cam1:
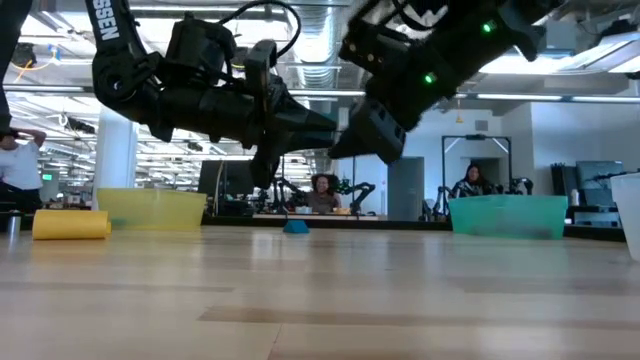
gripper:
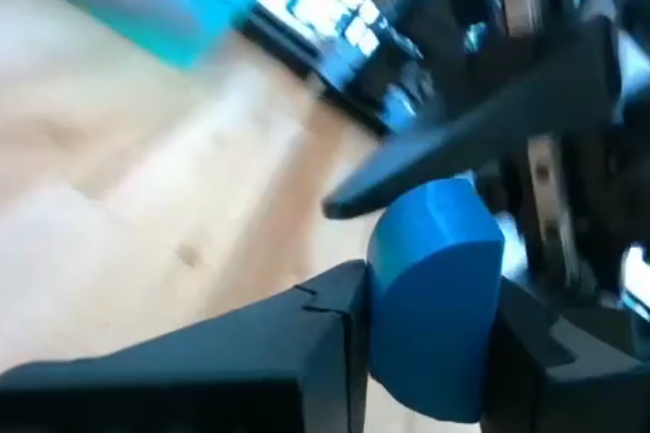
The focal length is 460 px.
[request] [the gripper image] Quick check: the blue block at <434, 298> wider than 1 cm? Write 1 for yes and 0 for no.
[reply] 1
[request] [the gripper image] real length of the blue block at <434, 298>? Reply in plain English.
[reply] Roughly 4.4 cm.
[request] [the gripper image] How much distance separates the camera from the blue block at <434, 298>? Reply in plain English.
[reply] Roughly 7.6 cm from the viewpoint.
